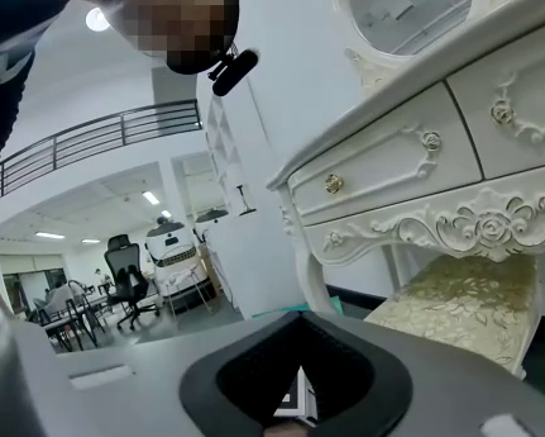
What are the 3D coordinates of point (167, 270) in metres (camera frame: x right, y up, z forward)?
(-1.149, -0.556, 1.979)

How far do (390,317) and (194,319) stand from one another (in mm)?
1863

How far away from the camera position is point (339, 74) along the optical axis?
619 mm

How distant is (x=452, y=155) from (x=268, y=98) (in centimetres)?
125.0

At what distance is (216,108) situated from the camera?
143.9 cm

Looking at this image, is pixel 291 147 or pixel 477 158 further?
pixel 291 147

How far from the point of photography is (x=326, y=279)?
1.177 metres

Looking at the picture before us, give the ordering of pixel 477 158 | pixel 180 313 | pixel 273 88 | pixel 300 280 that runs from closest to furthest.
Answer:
pixel 477 158 < pixel 300 280 < pixel 273 88 < pixel 180 313

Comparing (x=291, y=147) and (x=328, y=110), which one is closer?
(x=328, y=110)

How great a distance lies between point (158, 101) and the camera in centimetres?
320.8

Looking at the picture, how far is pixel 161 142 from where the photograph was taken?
3.003 meters

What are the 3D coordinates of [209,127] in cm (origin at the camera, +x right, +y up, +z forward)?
(-64.9, 89.8, 180.4)

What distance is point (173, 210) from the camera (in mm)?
2982

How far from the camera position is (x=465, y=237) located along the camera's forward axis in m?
0.144

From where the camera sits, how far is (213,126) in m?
1.679

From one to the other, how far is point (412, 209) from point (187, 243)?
91.90 inches

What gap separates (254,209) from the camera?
1248 mm

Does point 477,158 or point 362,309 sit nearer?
point 477,158

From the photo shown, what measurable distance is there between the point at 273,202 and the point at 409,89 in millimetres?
1112

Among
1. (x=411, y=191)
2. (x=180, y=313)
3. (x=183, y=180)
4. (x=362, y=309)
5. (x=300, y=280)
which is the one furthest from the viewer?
(x=183, y=180)

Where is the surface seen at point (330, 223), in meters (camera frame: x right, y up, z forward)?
(0.104, -0.010, 0.334)

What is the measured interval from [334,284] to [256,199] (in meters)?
0.727

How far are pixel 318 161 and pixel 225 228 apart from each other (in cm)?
89.7
